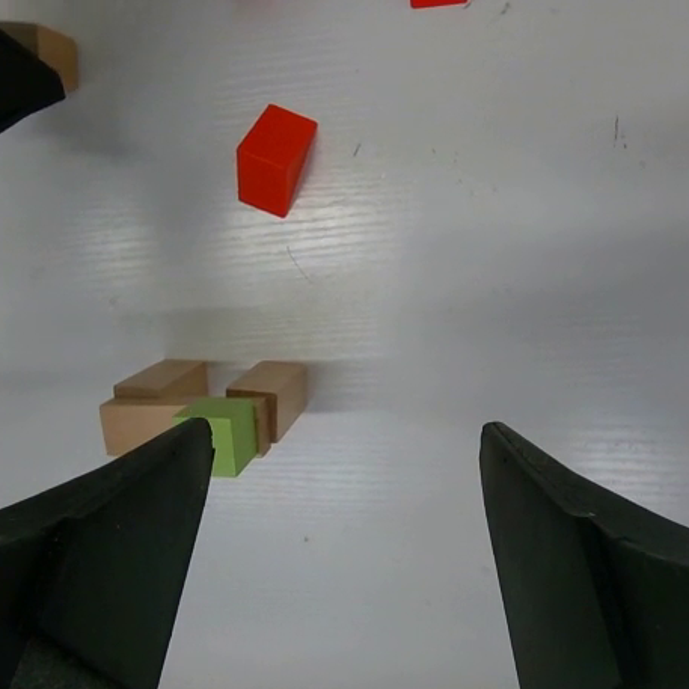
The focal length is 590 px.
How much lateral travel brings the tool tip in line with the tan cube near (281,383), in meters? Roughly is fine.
Left 0.03 m.
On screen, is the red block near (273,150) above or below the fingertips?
Above.
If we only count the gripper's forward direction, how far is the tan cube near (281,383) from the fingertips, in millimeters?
~86 mm.
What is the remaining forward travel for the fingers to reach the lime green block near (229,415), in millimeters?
~49 mm.
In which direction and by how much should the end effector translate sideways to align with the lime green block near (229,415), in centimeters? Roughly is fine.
Left 5 cm.
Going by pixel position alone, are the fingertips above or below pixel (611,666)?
Above.
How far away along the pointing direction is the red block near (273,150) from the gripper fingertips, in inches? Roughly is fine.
~6 in.
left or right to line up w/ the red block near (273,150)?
Left.
